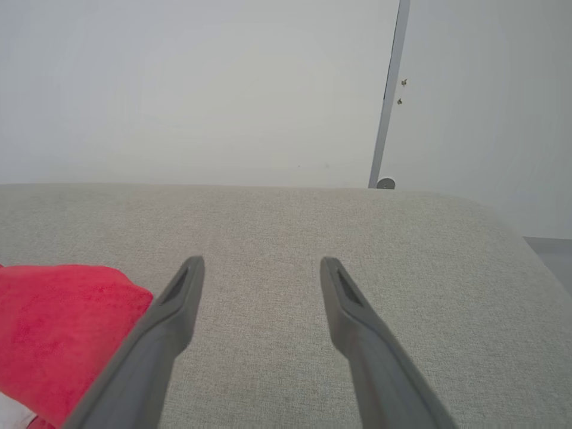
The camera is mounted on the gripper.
Comparing the spot at (519, 394) with the spot at (58, 348), the object at greater depth is the spot at (519, 394).
In camera coordinates, the spot at (128, 26) has a depth of 21 inches.
The nearer to the camera, of the spot at (289, 43) and the spot at (330, 405), is the spot at (330, 405).
The range from the camera to the spot at (183, 231) is 15 inches.
The real-world distance between the spot at (58, 348) and the spot at (330, 405) is approximately 8 inches.
From where the picture was taken, the spot at (346, 401) is about 9 inches away.
